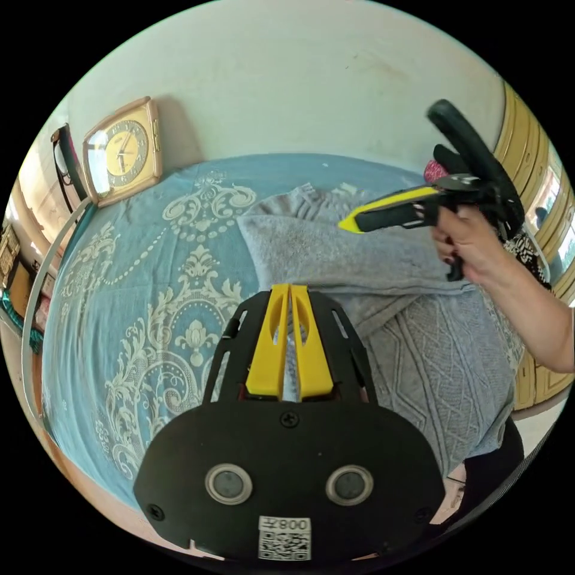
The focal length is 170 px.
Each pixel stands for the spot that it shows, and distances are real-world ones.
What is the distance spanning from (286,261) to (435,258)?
1.201ft

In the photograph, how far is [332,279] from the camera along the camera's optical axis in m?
0.25

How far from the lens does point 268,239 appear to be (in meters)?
0.29

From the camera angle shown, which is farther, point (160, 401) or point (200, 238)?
point (200, 238)

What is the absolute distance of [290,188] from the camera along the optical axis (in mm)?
427

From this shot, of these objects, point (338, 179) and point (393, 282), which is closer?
point (393, 282)

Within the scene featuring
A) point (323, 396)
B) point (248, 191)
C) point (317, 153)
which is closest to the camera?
point (323, 396)

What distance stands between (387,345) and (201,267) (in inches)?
13.56

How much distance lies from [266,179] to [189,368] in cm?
52.6

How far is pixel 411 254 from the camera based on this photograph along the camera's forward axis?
12.34 inches

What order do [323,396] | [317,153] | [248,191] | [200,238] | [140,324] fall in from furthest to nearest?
[317,153]
[248,191]
[200,238]
[140,324]
[323,396]

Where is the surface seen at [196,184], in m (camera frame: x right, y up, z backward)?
(-0.310, 0.361, -0.442)

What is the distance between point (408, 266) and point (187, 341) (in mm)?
429

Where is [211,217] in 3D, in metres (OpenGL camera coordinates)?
(-0.190, 0.185, -0.360)

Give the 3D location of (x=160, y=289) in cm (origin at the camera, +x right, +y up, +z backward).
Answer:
(-24.1, 0.7, -26.2)

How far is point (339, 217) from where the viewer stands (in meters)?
0.35

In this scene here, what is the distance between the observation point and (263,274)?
0.855ft

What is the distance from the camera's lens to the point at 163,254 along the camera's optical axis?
0.987 feet

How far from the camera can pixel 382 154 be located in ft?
2.05

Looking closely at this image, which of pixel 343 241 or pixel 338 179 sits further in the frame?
pixel 338 179

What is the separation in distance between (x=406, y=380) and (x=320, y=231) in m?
0.31

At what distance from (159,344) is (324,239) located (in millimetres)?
349

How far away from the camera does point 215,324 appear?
23.9 centimetres
